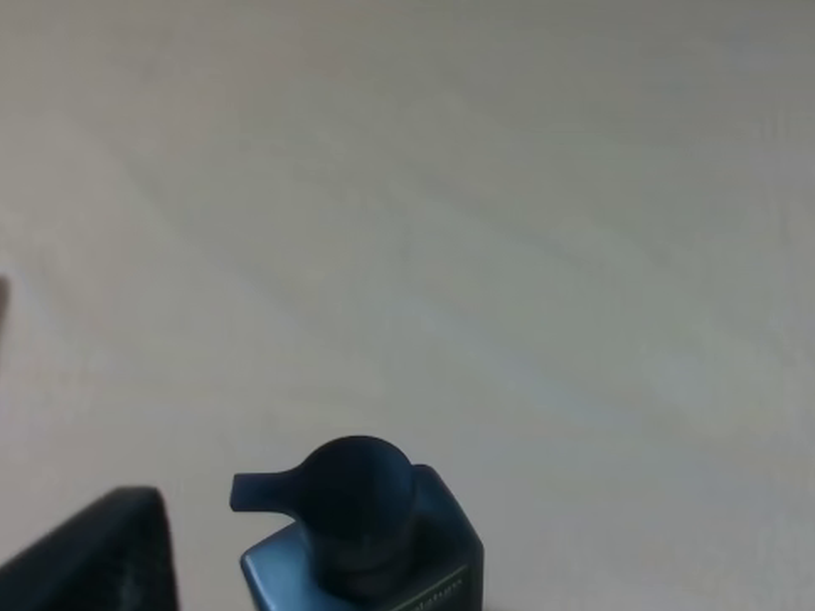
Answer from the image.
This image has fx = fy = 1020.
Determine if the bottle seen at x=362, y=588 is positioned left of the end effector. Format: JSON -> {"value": true}
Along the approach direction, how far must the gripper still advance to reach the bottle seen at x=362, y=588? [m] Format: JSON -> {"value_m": 0.131}
